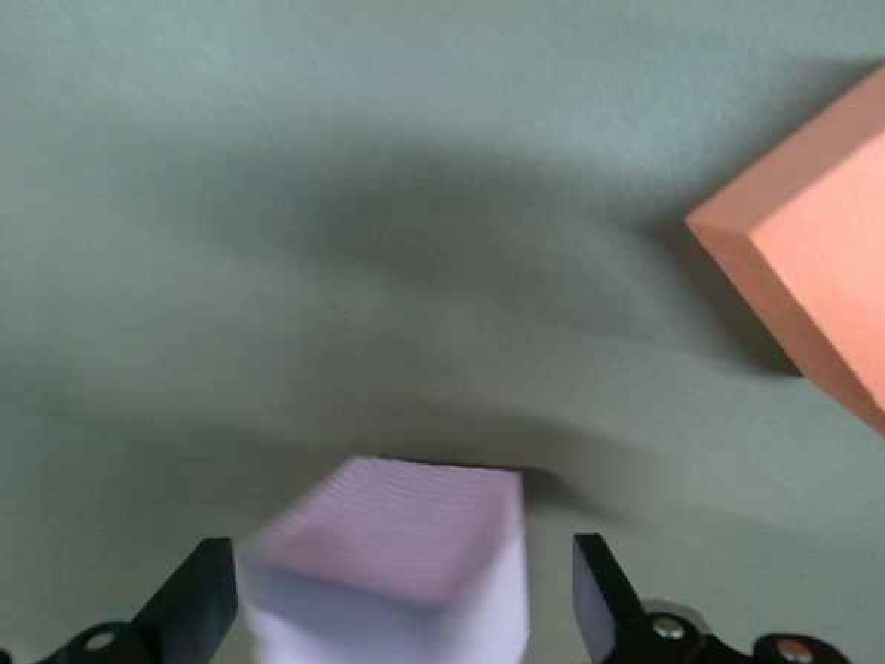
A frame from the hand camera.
Sweeping your gaze up the frame from its lower edge, which would you notice first, the loose pink block seen at column 395, row 571 or the loose orange block seen at column 833, row 274?
the loose pink block
Along the image's horizontal, which way should someone push the loose pink block seen at column 395, row 571 to move it toward the loose orange block seen at column 833, row 274, left or right?
right
From the wrist camera's view, if the gripper slides left, is it moving away from or toward the loose orange block seen at column 833, row 274?
away from
